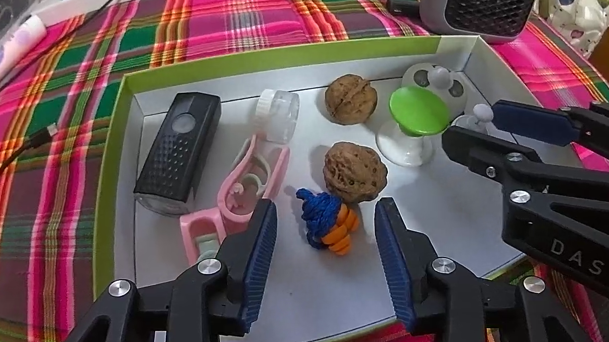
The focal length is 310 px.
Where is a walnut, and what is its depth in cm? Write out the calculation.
Pixel: (354, 173)
Endpoints: (323, 172), (387, 172)
Apparent size = 387 - 323 = 64 px
Actual size: about 2.9 cm
Distance = focal length * actual size / apparent size = 310 * 2.9 / 64 = 14.0 cm
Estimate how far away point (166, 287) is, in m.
0.071
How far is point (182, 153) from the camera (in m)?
0.132
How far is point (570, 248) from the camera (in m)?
0.065
